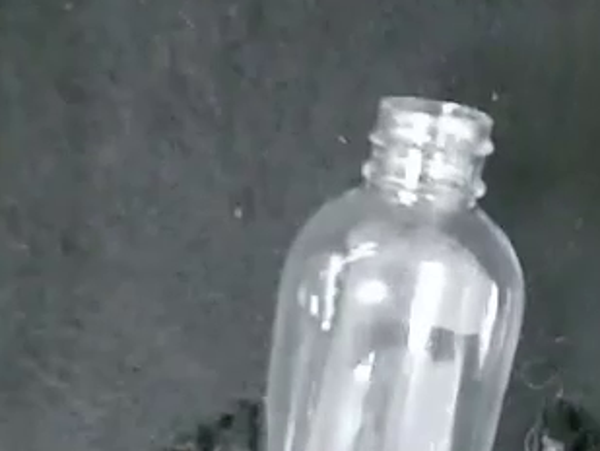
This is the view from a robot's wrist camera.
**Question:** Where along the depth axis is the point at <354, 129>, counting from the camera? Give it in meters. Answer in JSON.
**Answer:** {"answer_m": 0.164}

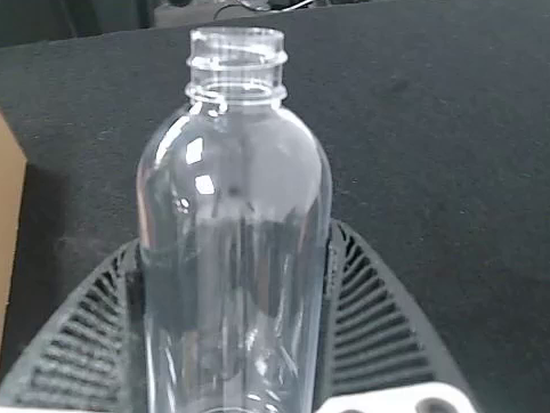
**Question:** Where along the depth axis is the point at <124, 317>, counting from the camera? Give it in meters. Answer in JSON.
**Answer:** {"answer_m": 0.123}

